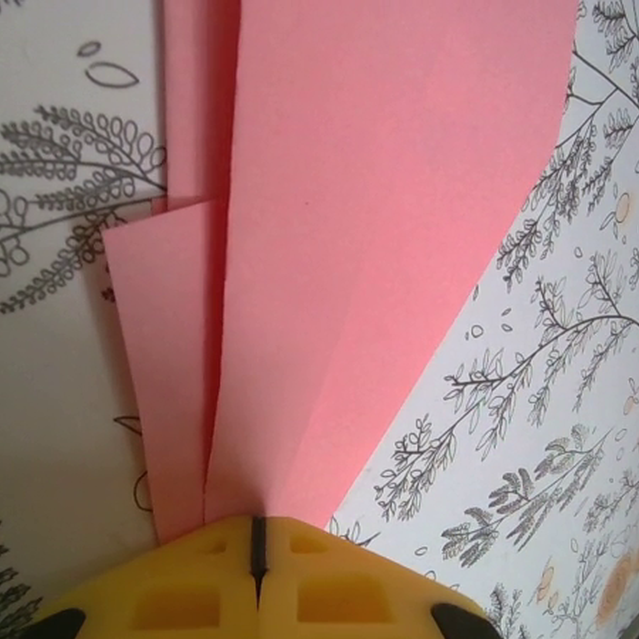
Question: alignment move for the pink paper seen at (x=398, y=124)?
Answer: 0.9 inches right and 2.5 inches up.

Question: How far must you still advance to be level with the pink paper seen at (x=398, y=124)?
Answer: Approx. 1.2 inches.

